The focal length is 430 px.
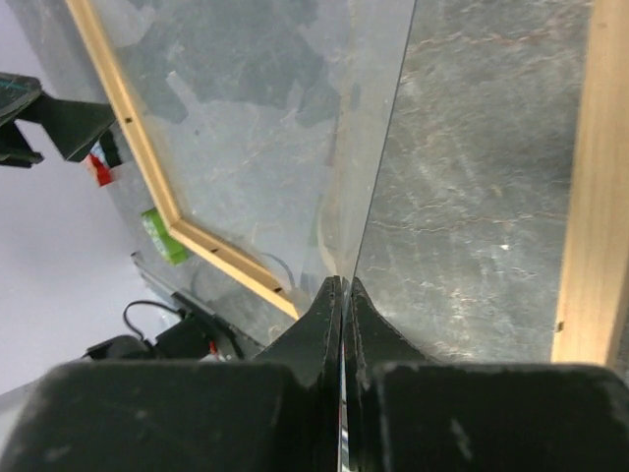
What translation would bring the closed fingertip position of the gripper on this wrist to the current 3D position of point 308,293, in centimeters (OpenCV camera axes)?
(-1.4, 2.6, 17.0)

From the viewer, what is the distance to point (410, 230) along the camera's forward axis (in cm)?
20.0

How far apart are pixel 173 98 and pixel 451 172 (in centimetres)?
25.3

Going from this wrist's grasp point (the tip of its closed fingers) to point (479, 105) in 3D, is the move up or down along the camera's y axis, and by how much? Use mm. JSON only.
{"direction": "up", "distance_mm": 62}

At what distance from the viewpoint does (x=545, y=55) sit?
119 millimetres

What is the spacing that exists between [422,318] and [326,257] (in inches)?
2.95

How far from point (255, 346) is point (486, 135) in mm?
405

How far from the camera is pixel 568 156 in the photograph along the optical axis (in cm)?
12.7

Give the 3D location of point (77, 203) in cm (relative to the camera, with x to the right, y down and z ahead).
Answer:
(-41.8, -5.8, 78.4)

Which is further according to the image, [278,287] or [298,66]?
[278,287]

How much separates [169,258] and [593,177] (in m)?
0.487

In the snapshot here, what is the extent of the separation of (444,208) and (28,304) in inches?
32.14

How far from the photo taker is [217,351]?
0.592m

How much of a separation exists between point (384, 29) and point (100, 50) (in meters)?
0.334

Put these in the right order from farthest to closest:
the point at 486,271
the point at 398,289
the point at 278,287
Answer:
the point at 278,287
the point at 398,289
the point at 486,271

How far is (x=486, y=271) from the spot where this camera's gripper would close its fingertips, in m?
0.068

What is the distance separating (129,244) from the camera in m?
0.854

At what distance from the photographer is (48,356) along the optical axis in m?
0.803

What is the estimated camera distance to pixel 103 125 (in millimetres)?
434

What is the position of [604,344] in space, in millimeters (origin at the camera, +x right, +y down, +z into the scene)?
(104, 39, 143)

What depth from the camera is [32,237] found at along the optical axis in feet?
2.472

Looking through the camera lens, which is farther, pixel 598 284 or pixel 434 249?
pixel 434 249

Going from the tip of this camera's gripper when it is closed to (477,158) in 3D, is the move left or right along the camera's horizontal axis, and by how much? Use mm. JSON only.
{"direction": "right", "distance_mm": 50}

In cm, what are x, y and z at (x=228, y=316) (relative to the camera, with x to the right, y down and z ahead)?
(-10.3, 9.8, 52.6)

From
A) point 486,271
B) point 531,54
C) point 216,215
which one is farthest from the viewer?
point 216,215

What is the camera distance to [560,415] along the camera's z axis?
30 mm

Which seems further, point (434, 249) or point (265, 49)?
point (265, 49)
